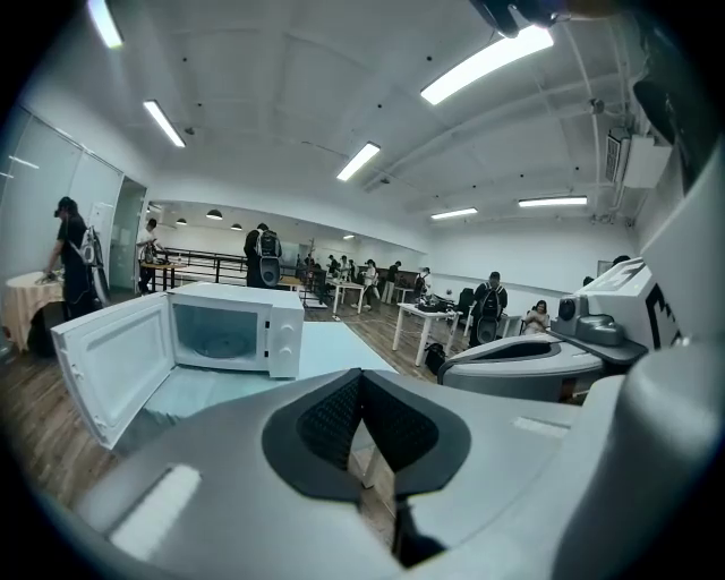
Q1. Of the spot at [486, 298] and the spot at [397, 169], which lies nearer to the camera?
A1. That would be the spot at [486, 298].

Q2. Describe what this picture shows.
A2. A gripper faces a white microwave with its door open on a table, in a large bright room where several people stand around other tables, some wearing backpacks.

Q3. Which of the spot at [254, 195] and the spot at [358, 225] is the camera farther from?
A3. The spot at [358, 225].

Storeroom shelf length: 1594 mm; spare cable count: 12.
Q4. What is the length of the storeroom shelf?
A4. 1594 mm

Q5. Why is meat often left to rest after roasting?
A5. Resting helps the meat keep its juices when it is cut.

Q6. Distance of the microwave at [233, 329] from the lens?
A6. Around 0.45 m.

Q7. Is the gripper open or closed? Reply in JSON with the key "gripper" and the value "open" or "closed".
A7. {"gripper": "closed"}

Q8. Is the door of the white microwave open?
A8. Yes, it's open.

